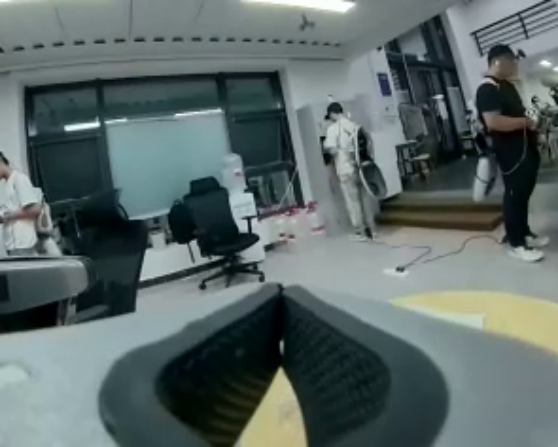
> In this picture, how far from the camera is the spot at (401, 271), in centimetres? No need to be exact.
247 centimetres.
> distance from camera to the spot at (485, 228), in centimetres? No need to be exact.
274 centimetres.
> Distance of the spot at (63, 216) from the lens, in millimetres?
3146 millimetres.
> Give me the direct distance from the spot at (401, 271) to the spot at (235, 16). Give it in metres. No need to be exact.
3.28 metres.
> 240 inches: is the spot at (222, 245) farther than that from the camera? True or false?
False.
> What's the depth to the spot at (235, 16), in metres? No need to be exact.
2.75 metres.
